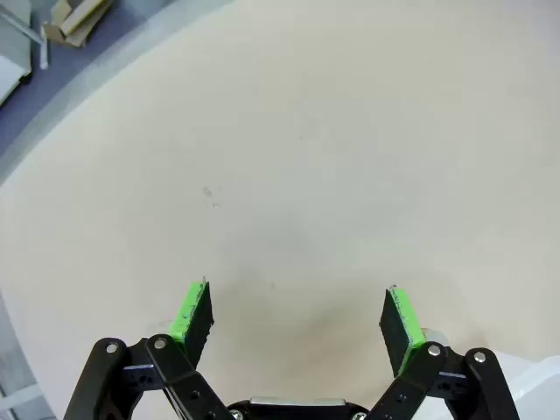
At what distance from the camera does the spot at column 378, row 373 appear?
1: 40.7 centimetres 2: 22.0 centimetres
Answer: 2
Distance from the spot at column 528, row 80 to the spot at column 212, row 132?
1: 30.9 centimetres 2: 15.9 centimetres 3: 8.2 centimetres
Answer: 1
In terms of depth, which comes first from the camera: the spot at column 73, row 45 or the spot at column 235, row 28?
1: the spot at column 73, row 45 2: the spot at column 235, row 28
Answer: 2
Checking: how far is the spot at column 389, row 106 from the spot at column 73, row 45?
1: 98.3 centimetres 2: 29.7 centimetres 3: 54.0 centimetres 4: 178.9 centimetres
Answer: 4
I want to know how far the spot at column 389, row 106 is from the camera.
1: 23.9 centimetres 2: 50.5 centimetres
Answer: 1
